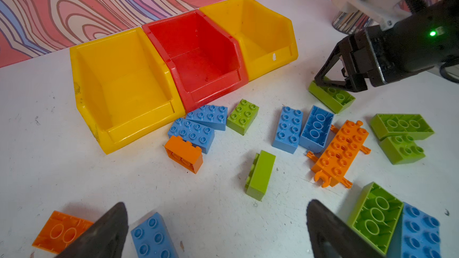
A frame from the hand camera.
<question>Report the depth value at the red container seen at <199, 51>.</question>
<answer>I'd say 40.8 centimeters.</answer>
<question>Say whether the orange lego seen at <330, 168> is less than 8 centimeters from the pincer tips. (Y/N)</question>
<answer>N</answer>
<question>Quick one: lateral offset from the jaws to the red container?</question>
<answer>My estimate is 3.2 centimeters left.</answer>
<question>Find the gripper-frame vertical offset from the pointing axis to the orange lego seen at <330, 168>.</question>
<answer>Shift 7.6 centimeters down.</answer>
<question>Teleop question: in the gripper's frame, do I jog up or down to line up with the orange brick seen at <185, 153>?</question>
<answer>Move the gripper down.</answer>
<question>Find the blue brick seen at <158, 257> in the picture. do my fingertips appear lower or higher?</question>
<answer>In the picture, the fingertips appear higher than the blue brick seen at <158, 257>.</answer>
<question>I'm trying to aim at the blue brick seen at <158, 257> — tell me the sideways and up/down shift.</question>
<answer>Just 5.6 centimeters left and 11.5 centimeters down.</answer>
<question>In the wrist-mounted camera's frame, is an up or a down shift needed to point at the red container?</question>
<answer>Up, in its own frame.</answer>
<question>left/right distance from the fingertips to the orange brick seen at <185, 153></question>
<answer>Estimate: 3.7 centimeters left.</answer>
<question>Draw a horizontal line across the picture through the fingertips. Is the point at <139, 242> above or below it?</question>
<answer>In the picture, the point at <139, 242> is below the fingertips.</answer>
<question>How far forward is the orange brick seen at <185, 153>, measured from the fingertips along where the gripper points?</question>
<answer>Looks like 12.2 centimeters.</answer>
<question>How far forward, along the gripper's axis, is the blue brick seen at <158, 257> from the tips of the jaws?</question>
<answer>It's 3.6 centimeters.</answer>
